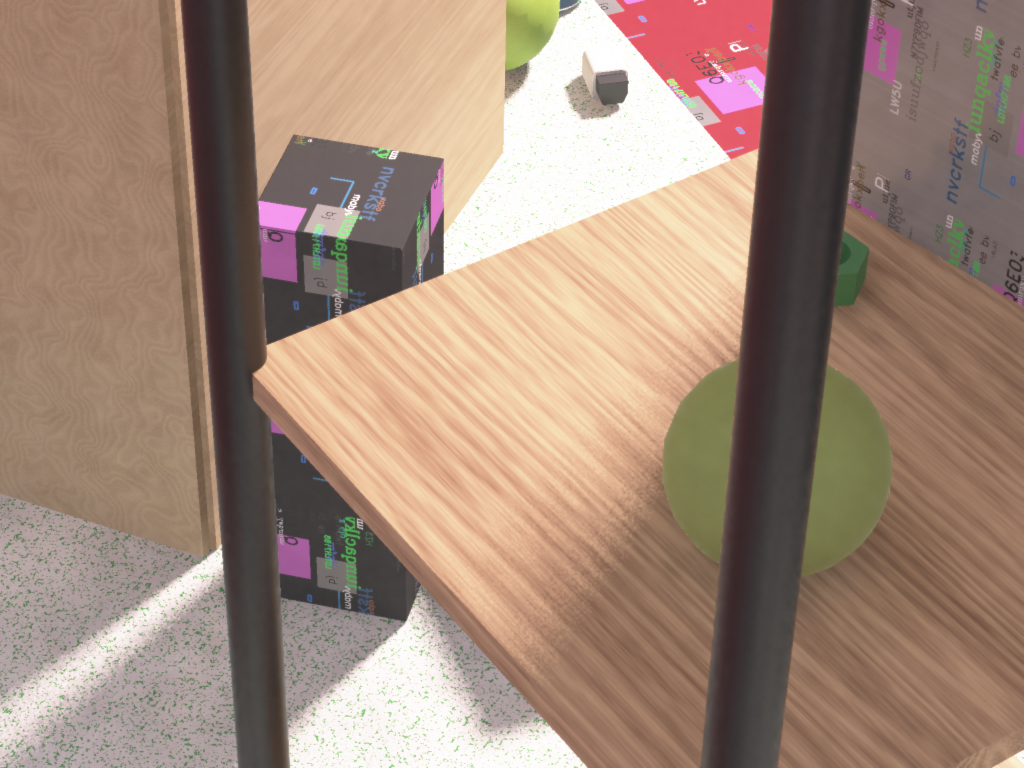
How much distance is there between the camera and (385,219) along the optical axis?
1.090m

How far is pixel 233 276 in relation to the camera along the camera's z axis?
32.63 inches

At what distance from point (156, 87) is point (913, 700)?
0.461 meters

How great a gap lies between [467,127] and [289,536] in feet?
1.033

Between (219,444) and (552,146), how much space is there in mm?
649

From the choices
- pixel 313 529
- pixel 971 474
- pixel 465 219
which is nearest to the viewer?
pixel 971 474

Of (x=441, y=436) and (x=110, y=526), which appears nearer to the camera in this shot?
(x=441, y=436)

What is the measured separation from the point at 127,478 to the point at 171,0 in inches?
10.53

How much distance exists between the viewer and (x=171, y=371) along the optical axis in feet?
3.854

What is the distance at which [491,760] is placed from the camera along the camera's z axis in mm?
1153

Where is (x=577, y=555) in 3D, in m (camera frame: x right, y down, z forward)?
(0.020, 0.051, 0.796)

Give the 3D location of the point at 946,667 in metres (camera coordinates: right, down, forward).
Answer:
(0.124, 0.081, 0.763)

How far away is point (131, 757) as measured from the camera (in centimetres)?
115.0

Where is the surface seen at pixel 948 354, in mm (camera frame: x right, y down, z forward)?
(142, -10, 870)

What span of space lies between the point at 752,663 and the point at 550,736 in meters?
0.541

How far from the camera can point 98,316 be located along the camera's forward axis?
1.171 m

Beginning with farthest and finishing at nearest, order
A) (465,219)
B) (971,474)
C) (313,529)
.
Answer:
(465,219)
(313,529)
(971,474)

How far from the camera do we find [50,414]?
1225 mm

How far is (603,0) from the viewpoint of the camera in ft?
10.978

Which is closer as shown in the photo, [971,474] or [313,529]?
[971,474]

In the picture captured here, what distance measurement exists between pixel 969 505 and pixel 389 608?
1.463 ft

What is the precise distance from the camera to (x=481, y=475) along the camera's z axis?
2.696 feet

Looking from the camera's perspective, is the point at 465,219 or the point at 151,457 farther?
the point at 465,219
